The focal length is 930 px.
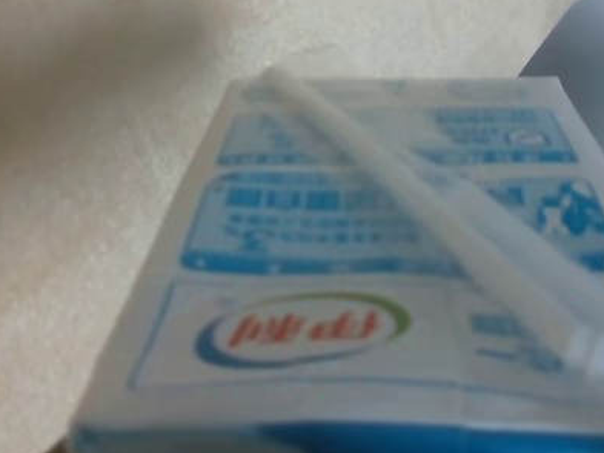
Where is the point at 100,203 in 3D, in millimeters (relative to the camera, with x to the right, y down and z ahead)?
(-67, -8, 321)

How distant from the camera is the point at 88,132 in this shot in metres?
0.31

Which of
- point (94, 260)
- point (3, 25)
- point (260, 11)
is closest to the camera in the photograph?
point (3, 25)

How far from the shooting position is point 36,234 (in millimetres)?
303

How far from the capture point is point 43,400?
1.048 ft

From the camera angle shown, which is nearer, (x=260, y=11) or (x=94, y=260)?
(x=94, y=260)

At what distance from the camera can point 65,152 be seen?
0.30m

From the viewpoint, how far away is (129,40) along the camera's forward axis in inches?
12.48

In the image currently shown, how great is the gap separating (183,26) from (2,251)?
0.10 m

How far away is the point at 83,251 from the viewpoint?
12.57 inches

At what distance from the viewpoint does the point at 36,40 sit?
289 millimetres

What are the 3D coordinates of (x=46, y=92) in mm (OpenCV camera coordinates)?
(-78, -42, 295)

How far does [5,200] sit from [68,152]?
0.085ft

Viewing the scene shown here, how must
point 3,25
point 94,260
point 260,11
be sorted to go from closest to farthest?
point 3,25
point 94,260
point 260,11

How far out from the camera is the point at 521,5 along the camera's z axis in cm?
56.0

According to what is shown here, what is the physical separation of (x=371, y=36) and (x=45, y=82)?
183 mm

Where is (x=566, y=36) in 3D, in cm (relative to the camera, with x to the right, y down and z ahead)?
(19.8, -14.3, 68.4)

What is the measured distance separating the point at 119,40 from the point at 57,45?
0.03m

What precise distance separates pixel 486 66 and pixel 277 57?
0.20 meters

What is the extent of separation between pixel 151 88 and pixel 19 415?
0.12 m

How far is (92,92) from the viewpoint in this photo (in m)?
0.31

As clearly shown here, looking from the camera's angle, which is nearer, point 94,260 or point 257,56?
point 94,260
